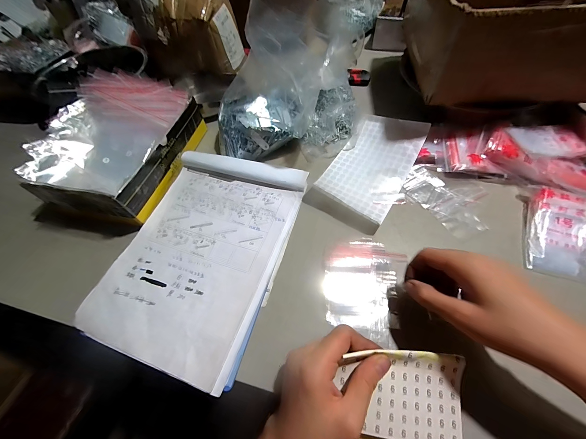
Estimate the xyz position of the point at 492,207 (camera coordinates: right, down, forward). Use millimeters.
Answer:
(294, -18, 364)

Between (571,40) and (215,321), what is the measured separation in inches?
21.90

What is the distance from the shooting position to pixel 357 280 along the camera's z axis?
313 millimetres

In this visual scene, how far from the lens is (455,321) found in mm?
217

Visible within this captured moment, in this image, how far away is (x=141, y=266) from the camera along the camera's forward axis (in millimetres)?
347

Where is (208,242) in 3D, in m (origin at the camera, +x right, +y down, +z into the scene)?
(-0.124, 0.033, 0.363)

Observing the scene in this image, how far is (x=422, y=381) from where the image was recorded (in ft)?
0.789

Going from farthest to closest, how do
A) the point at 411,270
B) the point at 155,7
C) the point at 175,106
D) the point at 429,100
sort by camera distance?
the point at 155,7 → the point at 175,106 → the point at 429,100 → the point at 411,270

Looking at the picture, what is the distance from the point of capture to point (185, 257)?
0.350m

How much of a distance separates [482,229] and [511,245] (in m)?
0.037

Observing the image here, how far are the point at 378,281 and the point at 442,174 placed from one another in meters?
0.220

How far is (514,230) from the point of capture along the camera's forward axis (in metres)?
0.342

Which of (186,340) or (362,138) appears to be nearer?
(186,340)

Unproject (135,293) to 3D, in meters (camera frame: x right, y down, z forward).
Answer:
(-0.208, 0.098, 0.326)

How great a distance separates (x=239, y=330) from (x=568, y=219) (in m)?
0.444

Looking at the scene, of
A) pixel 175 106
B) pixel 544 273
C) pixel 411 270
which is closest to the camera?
pixel 411 270

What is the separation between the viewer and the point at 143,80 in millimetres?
445

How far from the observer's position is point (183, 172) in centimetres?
42.4

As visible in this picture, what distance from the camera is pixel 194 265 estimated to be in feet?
1.126

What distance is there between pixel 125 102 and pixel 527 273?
65.1cm

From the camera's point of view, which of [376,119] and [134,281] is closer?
[134,281]

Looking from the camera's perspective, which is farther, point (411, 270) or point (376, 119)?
point (376, 119)

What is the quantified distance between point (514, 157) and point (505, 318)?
28.5cm
